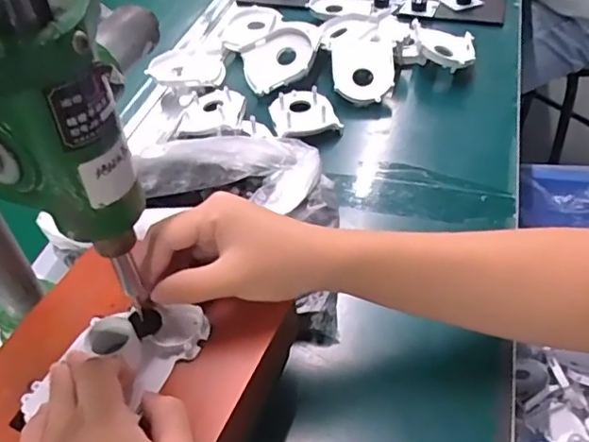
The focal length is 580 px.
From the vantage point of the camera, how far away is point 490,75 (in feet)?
2.139

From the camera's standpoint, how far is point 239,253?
1.085 ft

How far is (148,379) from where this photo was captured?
1.064ft

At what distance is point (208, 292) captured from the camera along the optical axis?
332mm

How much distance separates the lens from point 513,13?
2.515ft

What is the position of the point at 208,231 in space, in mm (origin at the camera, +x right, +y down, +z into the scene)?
(-50, 6, 332)

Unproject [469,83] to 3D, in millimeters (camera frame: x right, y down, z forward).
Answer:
(193, -152, 635)

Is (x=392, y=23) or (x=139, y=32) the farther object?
(x=392, y=23)

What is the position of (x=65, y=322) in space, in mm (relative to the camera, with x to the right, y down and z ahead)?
(-144, 64, 361)

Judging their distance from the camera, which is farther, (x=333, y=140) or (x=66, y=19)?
(x=333, y=140)

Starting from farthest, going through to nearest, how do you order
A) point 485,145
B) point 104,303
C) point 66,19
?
point 485,145, point 104,303, point 66,19

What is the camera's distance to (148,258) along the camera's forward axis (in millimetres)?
331

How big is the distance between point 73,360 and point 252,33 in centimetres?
49.2

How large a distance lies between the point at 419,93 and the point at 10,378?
48.9cm

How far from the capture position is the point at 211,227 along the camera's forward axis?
13.03 inches

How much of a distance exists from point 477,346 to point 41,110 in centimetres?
31.9

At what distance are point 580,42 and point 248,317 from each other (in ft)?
3.303

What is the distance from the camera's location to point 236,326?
0.348 metres

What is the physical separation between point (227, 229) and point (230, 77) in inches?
15.84

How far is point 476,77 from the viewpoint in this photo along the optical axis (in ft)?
2.104

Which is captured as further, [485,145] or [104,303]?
[485,145]

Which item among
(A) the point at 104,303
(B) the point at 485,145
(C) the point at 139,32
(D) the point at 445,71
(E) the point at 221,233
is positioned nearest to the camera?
(C) the point at 139,32

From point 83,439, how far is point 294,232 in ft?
0.513
